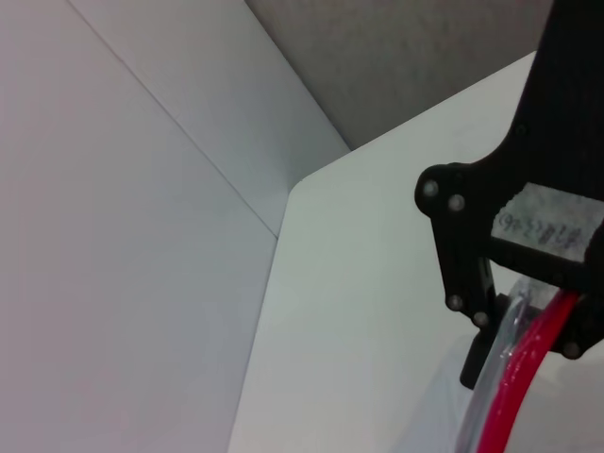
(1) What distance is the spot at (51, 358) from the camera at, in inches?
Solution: 14.1
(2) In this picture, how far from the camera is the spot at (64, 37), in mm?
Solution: 463
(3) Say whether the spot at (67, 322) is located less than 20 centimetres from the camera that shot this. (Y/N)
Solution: N
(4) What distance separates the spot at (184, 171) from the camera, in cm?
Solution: 54.0
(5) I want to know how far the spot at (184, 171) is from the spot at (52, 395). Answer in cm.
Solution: 24.9
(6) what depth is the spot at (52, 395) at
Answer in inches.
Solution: 13.8
